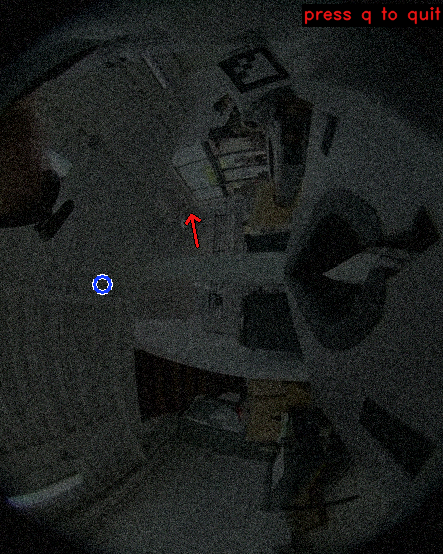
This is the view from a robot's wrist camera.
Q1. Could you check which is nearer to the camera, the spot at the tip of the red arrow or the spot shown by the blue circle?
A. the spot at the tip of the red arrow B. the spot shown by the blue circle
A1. B

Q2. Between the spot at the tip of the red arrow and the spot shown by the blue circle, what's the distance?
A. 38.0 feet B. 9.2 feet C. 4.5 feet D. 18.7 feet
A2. D

